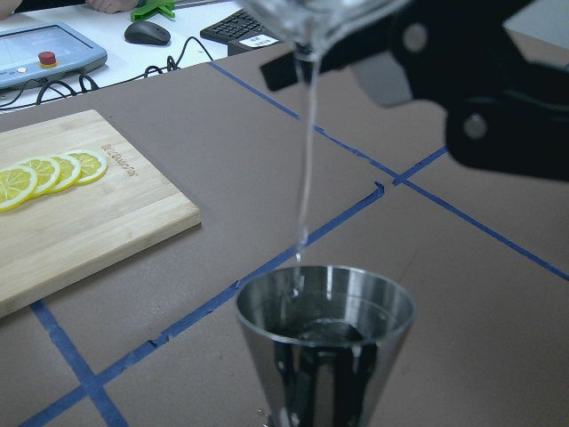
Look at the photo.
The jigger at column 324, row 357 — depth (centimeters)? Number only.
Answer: 9.9
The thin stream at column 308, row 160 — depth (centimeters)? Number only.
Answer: 51.4
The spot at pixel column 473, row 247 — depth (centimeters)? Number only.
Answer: 43.5
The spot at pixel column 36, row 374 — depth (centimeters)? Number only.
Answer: 28.9
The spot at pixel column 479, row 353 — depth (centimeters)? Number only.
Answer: 34.1
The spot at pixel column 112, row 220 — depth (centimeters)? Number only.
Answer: 38.5
